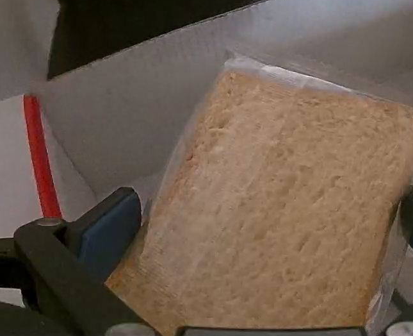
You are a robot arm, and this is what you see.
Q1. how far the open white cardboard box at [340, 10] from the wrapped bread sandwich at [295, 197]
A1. 158 millimeters

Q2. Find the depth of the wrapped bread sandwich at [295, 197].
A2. 137 millimeters

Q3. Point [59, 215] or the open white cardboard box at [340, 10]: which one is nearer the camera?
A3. point [59, 215]

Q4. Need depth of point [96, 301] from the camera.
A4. 76 millimeters

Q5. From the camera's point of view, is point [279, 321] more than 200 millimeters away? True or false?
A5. false

